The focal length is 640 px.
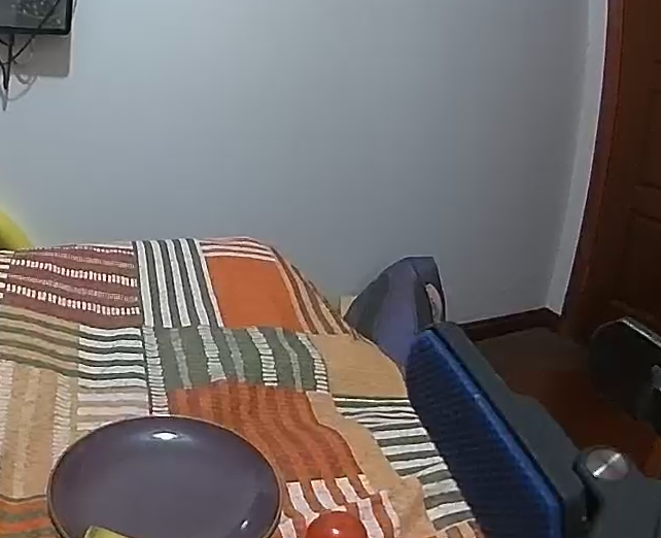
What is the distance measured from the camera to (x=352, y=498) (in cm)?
55.4

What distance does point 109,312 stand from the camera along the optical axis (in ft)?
2.52

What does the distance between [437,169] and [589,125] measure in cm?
75.5

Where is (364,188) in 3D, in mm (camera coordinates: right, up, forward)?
(104, 235, 1878)

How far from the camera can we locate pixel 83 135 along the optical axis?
4.671 feet

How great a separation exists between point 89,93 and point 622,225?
1.88m

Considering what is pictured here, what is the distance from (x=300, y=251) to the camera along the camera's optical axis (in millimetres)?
1839

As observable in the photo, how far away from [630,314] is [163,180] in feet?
5.69

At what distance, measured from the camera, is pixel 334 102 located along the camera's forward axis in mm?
1733

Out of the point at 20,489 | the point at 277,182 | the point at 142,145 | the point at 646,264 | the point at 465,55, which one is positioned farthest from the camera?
the point at 646,264

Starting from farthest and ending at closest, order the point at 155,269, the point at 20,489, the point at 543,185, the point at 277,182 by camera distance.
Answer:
the point at 543,185, the point at 277,182, the point at 155,269, the point at 20,489

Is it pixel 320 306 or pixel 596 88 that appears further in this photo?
pixel 596 88

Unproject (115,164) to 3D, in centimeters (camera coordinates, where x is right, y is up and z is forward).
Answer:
(-53.0, 25.7, 148.9)

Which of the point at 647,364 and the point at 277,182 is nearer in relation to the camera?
the point at 647,364

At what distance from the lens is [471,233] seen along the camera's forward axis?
2.17 meters

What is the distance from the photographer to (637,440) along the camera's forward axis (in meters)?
1.85

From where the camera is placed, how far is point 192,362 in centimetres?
72.7

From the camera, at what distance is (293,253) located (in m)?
1.83

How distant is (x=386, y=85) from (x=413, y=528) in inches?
58.28

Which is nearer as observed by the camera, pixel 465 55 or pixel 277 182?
pixel 277 182

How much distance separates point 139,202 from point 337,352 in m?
0.93

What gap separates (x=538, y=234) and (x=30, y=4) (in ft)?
6.37

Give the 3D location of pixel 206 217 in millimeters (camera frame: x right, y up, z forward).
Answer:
(-330, 136, 1659)
